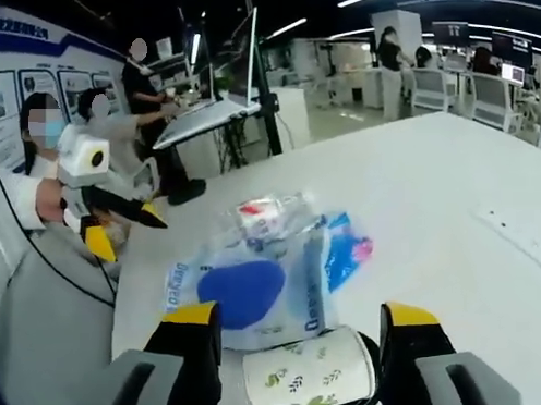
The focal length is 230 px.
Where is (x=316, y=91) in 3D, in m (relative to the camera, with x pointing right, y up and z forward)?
(0.895, 2.244, 4.230)

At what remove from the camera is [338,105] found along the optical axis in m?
4.150

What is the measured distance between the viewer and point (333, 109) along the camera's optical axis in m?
4.006

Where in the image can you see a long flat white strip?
(540, 252)

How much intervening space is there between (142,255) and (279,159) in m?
0.394

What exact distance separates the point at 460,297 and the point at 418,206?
17.8 centimetres

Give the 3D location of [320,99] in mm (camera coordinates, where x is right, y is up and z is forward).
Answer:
(957, 2070, 4230)

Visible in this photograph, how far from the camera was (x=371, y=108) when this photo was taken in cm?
363.3

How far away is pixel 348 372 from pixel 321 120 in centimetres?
370.4

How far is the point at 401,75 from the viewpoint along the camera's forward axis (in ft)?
8.382

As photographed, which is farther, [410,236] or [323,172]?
[323,172]

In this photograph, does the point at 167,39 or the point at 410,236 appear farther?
the point at 167,39

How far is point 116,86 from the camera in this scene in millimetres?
3068

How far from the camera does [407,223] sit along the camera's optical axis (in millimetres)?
293

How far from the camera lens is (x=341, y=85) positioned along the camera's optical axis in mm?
4026

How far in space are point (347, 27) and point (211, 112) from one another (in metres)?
5.269

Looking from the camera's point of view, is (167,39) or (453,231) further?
(167,39)

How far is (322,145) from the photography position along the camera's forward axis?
1.987 feet

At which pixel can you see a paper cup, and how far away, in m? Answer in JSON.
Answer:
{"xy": [310, 371], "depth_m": 0.113}
